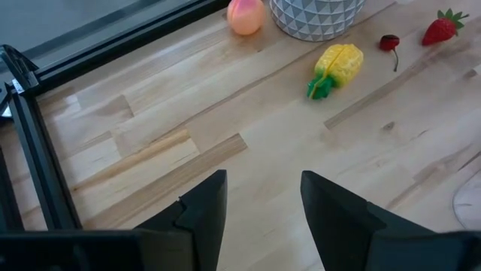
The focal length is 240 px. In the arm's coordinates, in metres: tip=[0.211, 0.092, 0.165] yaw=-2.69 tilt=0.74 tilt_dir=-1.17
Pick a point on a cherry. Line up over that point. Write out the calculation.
Cherry: pixel (389, 43)
Where the gripper would land: (245, 214)
Error right in the picture ~ 0.195 m
Error up in the picture ~ 0.219 m
Picture right, in the arm's axes = (cos(yaw), sin(yaw)) = (cos(-2.69), sin(-2.69)) = (-0.900, -0.436)
Picture up, in the arm's axes = (-sin(yaw), cos(yaw)) = (0.436, -0.900)
Move = error right * picture right + error up * picture up = 0.195 * (-0.900, -0.436) + 0.219 * (0.436, -0.900) = (-0.080, -0.282) m
Goal = tip + move = (0.211, 0.092) + (-0.080, -0.282) = (0.131, -0.190) m
Distance to move = sqrt((-0.080)**2 + (-0.282)**2) = 0.293 m
Lined up to begin with (within 0.02 m)? 0.293 >= 0.02, so no
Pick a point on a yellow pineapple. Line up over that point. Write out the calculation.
Yellow pineapple: pixel (336, 68)
Where the gripper would land: (245, 214)
Error right in the picture ~ 0.105 m
Error up in the picture ~ 0.160 m
Picture right, in the arm's axes = (cos(yaw), sin(yaw)) = (cos(-2.69), sin(-2.69)) = (-0.900, -0.436)
Picture up, in the arm's axes = (-sin(yaw), cos(yaw)) = (0.436, -0.900)
Move = error right * picture right + error up * picture up = 0.105 * (-0.900, -0.436) + 0.160 * (0.436, -0.900) = (-0.025, -0.190) m
Goal = tip + move = (0.211, 0.092) + (-0.025, -0.190) = (0.186, -0.098) m
Distance to move = sqrt((-0.025)**2 + (-0.190)**2) = 0.192 m
Lined up to begin with (within 0.02 m)? 0.192 >= 0.02, so no
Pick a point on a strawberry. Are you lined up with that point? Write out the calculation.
Strawberry: pixel (441, 28)
Where the gripper would land: (245, 214)
Error right in the picture ~ 0.259 m
Error up in the picture ~ 0.231 m
Picture right, in the arm's axes = (cos(yaw), sin(yaw)) = (cos(-2.69), sin(-2.69)) = (-0.900, -0.436)
Picture up, in the arm's axes = (-sin(yaw), cos(yaw)) = (0.436, -0.900)
Move = error right * picture right + error up * picture up = 0.259 * (-0.900, -0.436) + 0.231 * (0.436, -0.900) = (-0.132, -0.321) m
Goal = tip + move = (0.211, 0.092) + (-0.132, -0.321) = (0.079, -0.229) m
Distance to move = sqrt((-0.132)**2 + (-0.321)**2) = 0.347 m
Lined up (within 0.02 m)? 0.347 >= 0.02, so no
